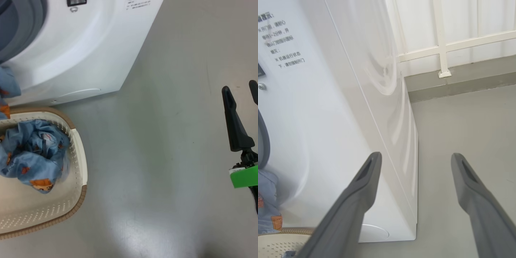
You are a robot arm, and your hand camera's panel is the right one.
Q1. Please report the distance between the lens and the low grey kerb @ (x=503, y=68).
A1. 86.8 cm

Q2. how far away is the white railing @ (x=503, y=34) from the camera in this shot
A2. 77.3 cm

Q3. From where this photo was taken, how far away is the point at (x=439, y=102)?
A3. 91.7 cm

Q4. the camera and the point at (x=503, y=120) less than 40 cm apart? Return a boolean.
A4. false

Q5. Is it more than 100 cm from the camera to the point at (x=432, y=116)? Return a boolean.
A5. false

